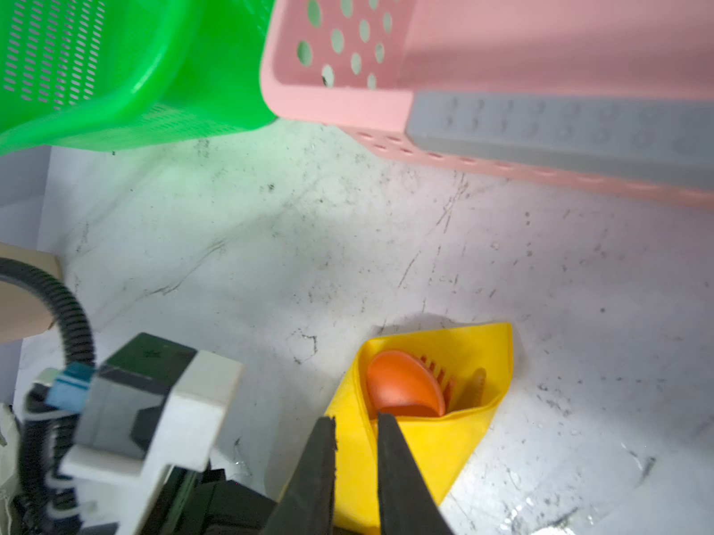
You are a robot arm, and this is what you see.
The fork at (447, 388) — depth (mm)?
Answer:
142 mm.
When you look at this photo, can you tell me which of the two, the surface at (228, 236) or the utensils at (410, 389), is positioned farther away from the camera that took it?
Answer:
The surface at (228, 236).
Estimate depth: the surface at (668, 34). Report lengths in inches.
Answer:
4.6 in.
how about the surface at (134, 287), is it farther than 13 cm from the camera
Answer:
Yes.
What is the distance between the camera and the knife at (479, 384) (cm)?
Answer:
13.9 cm.
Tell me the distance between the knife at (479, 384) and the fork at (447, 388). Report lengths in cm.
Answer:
1.4 cm.
